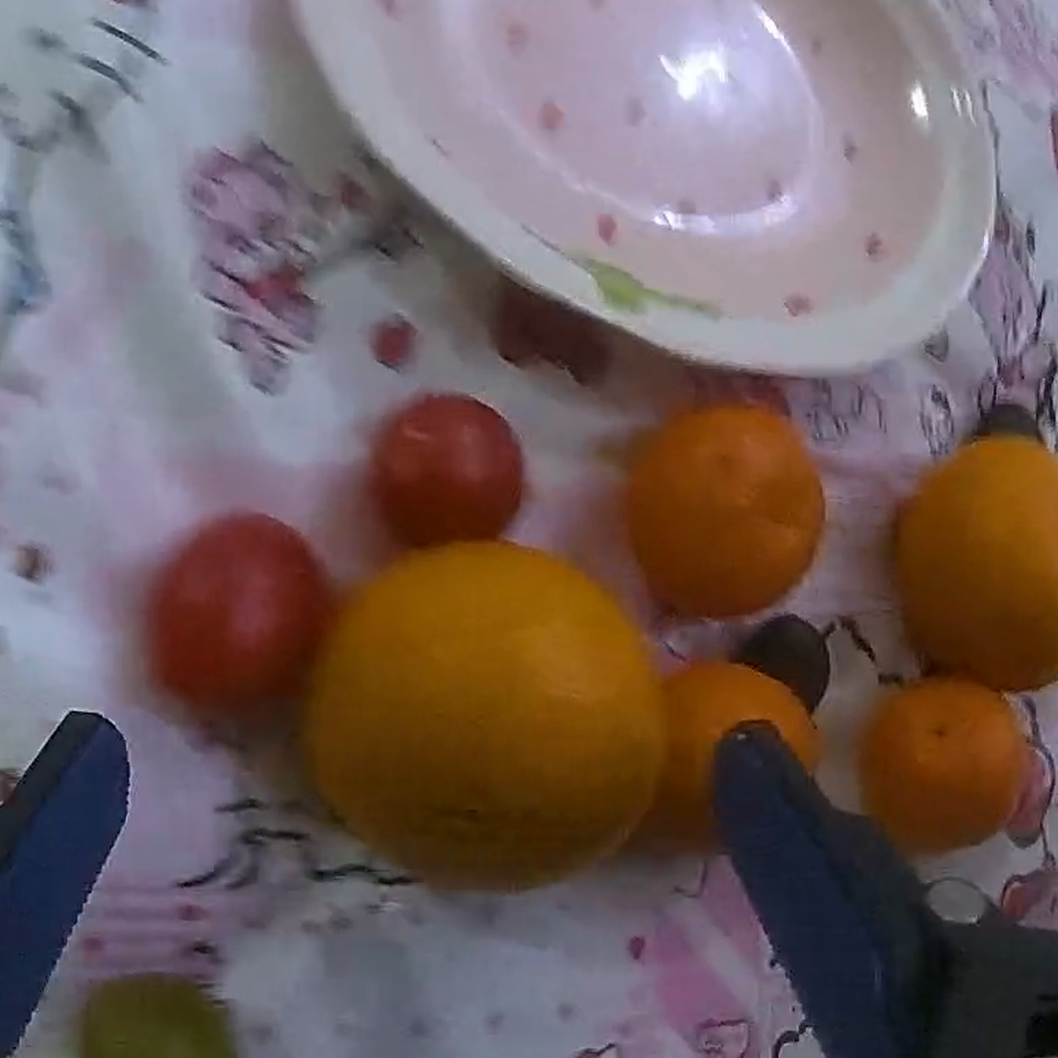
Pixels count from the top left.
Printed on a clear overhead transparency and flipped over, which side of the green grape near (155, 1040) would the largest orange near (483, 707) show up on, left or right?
Left.
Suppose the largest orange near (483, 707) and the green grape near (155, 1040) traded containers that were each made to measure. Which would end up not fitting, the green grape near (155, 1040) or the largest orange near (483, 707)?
The largest orange.
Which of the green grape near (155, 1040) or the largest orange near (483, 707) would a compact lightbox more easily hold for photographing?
The green grape.
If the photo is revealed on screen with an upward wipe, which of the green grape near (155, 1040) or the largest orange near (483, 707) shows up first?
The green grape.
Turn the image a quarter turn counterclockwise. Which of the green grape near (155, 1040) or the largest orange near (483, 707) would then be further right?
The green grape.
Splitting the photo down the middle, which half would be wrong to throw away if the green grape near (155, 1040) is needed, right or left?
Left.
